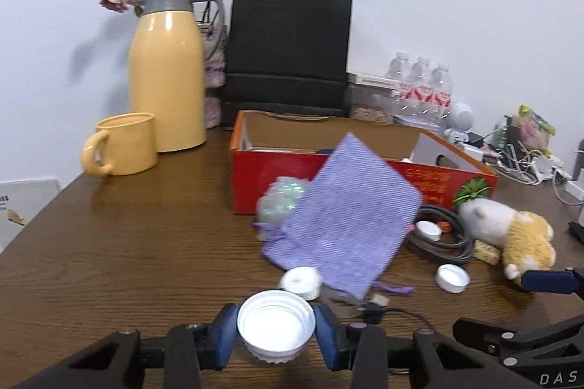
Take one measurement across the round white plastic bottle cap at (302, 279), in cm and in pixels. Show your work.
Real size: about 2.8 cm
Opposite edges: (286, 272), (319, 288)
Size in the image = sqrt((319 - 286)^2 + (288 - 272)^2) = 37 px
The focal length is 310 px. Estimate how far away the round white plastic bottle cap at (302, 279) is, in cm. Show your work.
Distance = focal length * real size / size in the image = 310 * 2.8 / 37 = 23.5 cm
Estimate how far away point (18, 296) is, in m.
0.196
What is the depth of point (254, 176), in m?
0.298
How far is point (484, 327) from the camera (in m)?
0.151
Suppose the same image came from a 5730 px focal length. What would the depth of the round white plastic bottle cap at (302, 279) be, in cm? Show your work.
Distance = focal length * real size / size in the image = 5730 * 2.8 / 37 = 433.6 cm
